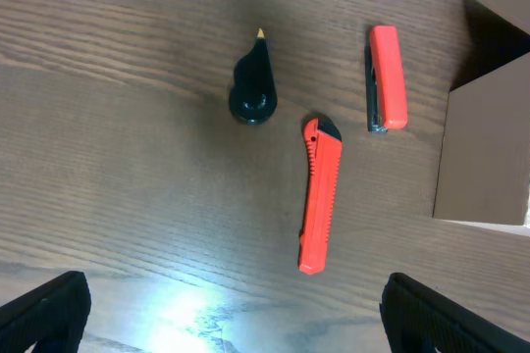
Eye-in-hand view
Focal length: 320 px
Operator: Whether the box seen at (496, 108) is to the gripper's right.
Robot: Yes
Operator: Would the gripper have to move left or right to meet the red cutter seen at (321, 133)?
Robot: Right
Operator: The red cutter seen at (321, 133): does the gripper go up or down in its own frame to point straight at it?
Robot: Down
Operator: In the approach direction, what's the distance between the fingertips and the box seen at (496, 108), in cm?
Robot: About 19.1 cm
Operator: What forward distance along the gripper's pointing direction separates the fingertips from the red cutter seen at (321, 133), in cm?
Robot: About 22.3 cm
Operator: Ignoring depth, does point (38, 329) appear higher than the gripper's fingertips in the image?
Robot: No
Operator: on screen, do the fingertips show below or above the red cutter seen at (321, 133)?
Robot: Below
